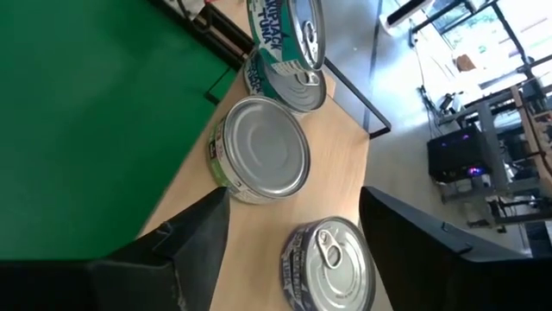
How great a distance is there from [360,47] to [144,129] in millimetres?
2836

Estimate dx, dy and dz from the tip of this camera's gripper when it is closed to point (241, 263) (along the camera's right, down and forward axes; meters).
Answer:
(-0.035, 0.064, 0.102)

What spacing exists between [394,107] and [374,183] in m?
1.07

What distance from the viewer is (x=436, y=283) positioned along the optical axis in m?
0.07

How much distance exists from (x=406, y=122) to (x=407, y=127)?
7.1cm

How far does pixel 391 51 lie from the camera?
325.8 cm

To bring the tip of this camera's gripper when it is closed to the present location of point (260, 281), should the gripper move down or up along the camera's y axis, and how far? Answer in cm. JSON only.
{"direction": "down", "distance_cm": 8.0}

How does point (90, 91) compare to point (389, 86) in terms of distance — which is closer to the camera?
point (90, 91)

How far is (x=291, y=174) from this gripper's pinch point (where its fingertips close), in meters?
0.12

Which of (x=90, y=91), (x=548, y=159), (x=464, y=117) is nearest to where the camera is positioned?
(x=90, y=91)

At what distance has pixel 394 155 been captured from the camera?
2473mm

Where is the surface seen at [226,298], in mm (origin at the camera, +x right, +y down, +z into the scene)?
(-34, 101, 194)

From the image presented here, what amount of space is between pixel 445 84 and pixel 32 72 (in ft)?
14.19

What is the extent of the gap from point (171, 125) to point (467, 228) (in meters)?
3.45

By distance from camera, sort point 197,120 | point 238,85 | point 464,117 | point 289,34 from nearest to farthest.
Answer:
point 289,34 → point 238,85 → point 197,120 → point 464,117

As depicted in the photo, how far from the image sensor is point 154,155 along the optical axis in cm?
34.4

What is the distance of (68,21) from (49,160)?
0.577 feet

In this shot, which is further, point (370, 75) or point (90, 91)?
point (370, 75)

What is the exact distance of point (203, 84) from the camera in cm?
42.8

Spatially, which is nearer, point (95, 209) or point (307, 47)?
point (307, 47)

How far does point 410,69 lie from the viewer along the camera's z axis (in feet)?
11.35

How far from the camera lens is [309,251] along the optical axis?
213 millimetres

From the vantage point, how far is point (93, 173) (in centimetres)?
29.7

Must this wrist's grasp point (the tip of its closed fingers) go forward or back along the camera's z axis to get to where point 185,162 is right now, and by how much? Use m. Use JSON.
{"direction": "forward", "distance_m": 0.100}

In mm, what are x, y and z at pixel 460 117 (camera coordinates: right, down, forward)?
(2227, -427, 3332)

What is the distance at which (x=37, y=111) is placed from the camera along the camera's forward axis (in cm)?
28.3

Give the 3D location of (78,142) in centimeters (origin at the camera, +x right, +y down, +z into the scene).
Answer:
(-20.9, -1.0, 29.7)
